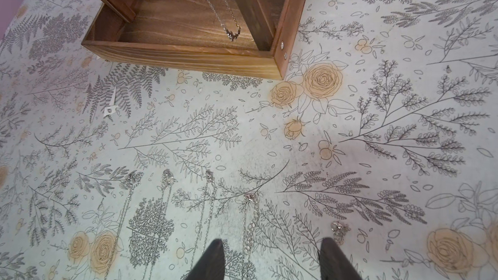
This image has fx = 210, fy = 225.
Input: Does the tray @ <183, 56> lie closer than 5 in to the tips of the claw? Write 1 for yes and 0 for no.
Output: 0
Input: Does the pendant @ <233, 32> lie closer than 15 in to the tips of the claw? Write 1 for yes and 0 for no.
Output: 1
